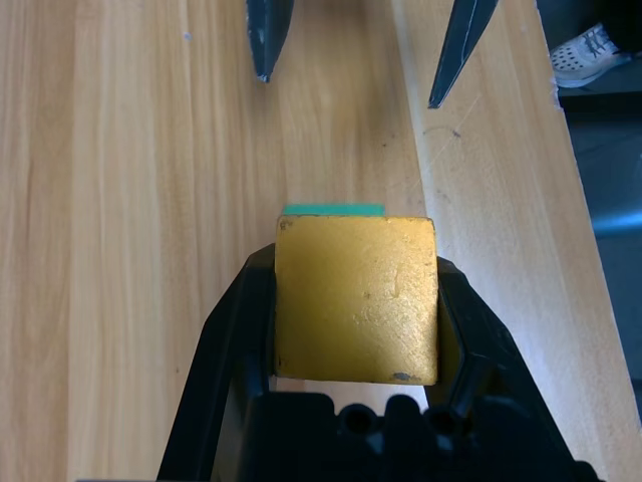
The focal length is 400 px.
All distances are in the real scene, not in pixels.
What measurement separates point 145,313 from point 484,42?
10.60 inches

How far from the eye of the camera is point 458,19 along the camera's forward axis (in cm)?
14.3

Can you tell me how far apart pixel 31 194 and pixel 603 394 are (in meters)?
0.35

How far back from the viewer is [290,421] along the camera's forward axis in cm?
6.1

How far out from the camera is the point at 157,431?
219 mm

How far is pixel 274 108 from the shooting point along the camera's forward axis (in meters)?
0.26

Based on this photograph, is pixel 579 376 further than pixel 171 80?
No

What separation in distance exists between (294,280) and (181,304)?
157 mm

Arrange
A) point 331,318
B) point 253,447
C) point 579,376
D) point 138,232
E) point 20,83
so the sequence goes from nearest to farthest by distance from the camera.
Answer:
point 253,447, point 331,318, point 579,376, point 138,232, point 20,83

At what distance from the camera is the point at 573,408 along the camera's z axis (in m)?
0.20

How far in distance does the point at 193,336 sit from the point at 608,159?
1.347ft

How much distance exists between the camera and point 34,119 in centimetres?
26.6

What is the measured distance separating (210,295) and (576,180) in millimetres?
224

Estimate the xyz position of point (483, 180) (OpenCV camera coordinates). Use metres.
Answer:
(0.096, -0.037, 0.234)

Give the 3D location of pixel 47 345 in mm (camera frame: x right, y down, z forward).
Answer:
(-162, 61, 234)

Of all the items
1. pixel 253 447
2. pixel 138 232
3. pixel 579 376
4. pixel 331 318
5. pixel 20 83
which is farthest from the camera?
pixel 20 83

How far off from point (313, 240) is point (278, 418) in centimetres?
4.9

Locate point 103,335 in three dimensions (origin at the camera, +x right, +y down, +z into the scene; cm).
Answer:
(-12.8, 5.4, 23.3)

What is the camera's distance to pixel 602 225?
1.285 feet

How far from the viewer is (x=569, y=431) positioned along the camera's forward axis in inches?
7.94

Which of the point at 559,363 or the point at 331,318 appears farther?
the point at 559,363

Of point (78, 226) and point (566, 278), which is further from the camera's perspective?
point (78, 226)

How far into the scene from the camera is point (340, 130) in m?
0.25
